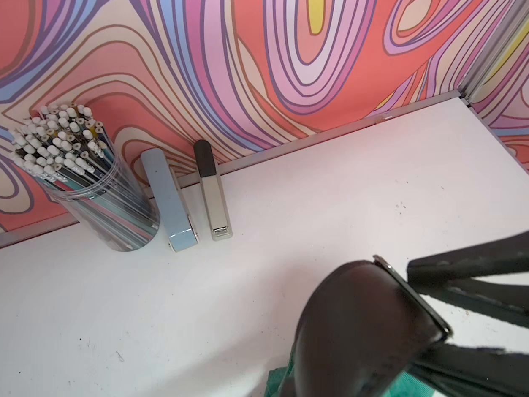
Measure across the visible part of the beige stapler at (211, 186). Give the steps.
Actual size: about 15.4 cm
Edges: (201, 140), (223, 238)
Size in the image = sqrt((223 - 201)^2 + (238 - 140)^2) = 100 px
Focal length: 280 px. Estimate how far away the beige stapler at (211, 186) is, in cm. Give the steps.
Depth = focal length * actual size / size in the image = 280 * 15.4 / 100 = 43.1 cm
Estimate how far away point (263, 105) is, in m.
0.487
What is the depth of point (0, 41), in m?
0.277
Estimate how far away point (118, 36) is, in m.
0.320
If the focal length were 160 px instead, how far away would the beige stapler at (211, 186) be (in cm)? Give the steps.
Depth = focal length * actual size / size in the image = 160 * 15.4 / 100 = 24.6 cm
